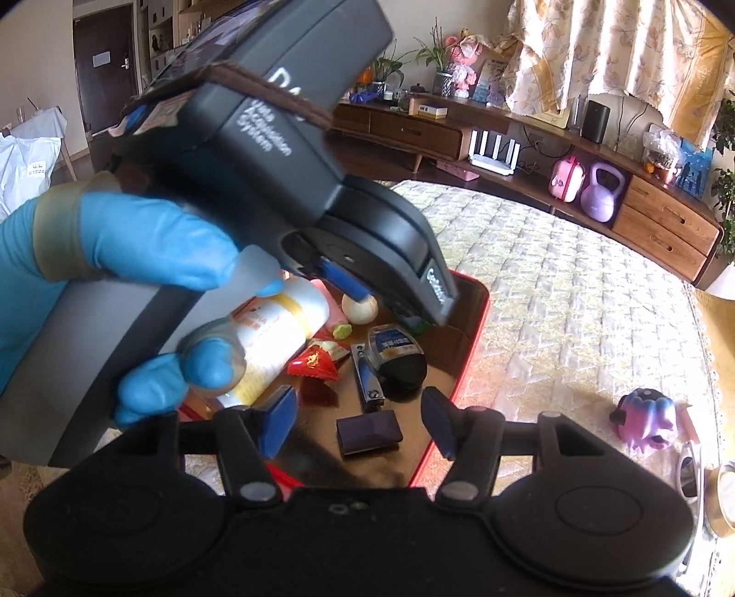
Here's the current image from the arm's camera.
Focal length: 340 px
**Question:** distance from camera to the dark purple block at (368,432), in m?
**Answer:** around 0.197 m

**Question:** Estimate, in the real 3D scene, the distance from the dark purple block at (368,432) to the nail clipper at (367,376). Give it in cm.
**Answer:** around 4.3 cm

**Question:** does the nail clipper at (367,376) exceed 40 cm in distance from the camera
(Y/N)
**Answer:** N

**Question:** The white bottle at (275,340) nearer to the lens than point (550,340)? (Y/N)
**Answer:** Y

